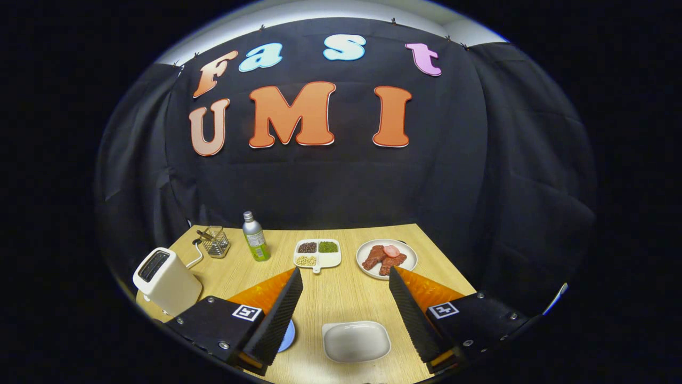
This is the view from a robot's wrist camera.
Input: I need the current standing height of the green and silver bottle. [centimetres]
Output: Its top is 18.9 centimeters up.
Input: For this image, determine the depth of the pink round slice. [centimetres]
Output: That's 53.7 centimeters.
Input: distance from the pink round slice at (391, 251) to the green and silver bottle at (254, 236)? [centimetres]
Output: About 43.7 centimeters, straight-line.
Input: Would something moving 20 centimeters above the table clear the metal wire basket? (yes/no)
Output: Yes
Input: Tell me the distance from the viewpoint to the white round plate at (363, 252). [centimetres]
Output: Somewhere near 57.0 centimeters.
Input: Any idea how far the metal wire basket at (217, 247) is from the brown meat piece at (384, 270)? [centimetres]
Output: Looks like 58.2 centimeters.
